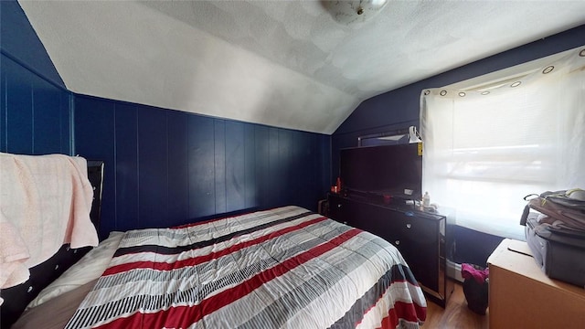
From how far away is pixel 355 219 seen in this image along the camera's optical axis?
234 cm

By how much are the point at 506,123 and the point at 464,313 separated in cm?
176

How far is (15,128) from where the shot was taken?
3.15ft

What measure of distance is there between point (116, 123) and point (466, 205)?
366 cm

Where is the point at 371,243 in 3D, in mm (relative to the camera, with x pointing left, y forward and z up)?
(-620, 1343, -620)

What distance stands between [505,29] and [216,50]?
7.87 feet

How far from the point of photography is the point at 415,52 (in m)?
1.63

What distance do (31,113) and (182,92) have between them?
3.21 ft

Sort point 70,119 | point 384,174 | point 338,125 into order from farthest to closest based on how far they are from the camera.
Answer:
point 338,125
point 384,174
point 70,119

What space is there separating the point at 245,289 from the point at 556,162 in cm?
247

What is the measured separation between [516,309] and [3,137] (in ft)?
10.2

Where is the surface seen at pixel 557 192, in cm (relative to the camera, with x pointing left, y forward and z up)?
(-185, 119, -19)

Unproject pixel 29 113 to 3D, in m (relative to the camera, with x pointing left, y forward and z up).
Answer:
(1.62, 1.06, 0.31)

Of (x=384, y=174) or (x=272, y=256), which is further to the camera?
(x=384, y=174)

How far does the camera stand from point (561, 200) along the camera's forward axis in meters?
1.02

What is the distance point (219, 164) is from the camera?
221 cm

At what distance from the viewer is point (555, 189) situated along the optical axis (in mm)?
1361

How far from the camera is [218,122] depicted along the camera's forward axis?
221 cm

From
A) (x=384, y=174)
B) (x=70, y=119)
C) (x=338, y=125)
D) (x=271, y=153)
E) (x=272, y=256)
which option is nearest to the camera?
(x=272, y=256)

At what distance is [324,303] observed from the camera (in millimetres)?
838

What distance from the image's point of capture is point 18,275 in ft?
1.88

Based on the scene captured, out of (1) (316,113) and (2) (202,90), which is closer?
(2) (202,90)

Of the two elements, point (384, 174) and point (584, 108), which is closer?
point (584, 108)
